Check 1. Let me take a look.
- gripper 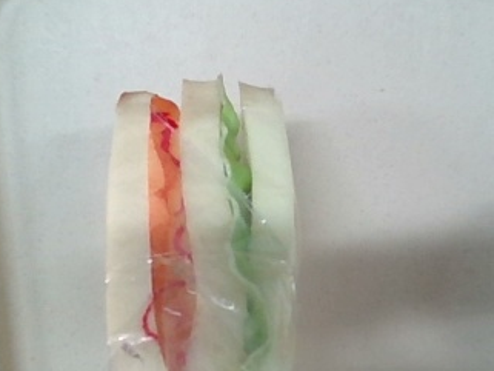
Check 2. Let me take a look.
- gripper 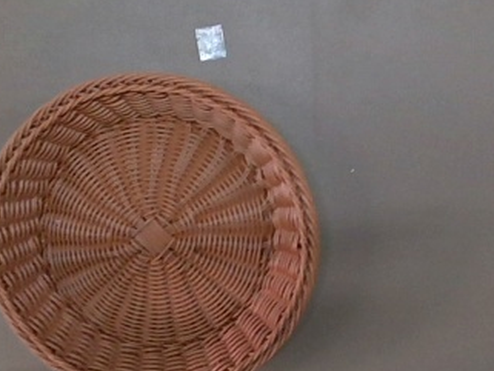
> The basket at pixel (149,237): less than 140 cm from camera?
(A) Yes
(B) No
(A) Yes
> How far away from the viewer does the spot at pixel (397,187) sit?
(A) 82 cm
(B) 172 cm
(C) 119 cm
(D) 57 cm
(D) 57 cm
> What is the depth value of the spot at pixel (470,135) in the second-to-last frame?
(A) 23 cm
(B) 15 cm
(A) 23 cm
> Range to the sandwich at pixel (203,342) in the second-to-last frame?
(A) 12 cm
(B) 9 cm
(A) 12 cm
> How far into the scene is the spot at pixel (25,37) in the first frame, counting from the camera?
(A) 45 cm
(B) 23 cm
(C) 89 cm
(B) 23 cm
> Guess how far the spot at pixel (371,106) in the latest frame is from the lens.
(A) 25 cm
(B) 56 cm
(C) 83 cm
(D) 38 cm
(B) 56 cm
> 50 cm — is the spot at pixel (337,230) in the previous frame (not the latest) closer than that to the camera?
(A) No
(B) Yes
(B) Yes
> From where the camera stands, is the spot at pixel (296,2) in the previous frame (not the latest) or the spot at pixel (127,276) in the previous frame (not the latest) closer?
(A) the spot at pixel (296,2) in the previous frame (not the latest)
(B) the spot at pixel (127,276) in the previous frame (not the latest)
(B) the spot at pixel (127,276) in the previous frame (not the latest)
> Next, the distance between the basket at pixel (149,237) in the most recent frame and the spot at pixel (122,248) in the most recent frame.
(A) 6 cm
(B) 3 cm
(B) 3 cm
